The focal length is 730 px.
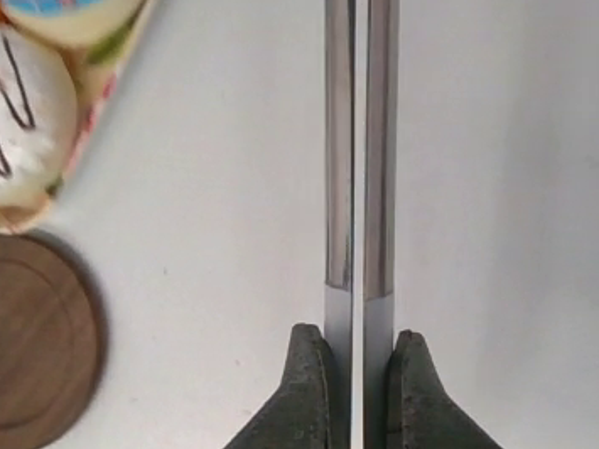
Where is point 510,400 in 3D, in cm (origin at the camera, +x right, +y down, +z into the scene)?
(7.5, 6.3, 24.9)

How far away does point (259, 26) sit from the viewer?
0.290 m

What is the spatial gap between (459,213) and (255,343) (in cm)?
9.2

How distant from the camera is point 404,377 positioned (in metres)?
0.111

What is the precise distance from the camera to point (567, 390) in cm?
24.4

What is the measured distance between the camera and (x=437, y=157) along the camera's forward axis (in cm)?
26.4

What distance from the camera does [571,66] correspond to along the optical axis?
252mm

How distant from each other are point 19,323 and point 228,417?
0.095 meters

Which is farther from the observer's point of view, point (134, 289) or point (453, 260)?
point (134, 289)

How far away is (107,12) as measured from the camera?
0.285 metres

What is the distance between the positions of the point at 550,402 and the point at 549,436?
1.2 centimetres

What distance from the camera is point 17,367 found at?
0.996ft

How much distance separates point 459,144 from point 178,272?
0.120 meters

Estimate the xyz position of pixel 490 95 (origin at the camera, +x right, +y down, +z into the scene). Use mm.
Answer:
(69, -47, 260)

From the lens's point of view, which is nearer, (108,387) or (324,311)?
(324,311)

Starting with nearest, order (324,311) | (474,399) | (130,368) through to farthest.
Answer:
(474,399), (324,311), (130,368)

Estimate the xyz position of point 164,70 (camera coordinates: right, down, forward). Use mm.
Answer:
(-53, -61, 300)

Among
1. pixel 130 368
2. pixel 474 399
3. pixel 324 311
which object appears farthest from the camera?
pixel 130 368

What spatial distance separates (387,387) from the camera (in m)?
0.107

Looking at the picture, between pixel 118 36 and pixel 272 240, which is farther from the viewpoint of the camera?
pixel 118 36

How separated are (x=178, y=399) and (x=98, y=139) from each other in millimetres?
110

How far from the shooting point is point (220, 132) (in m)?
0.291

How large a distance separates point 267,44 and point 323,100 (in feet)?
0.103
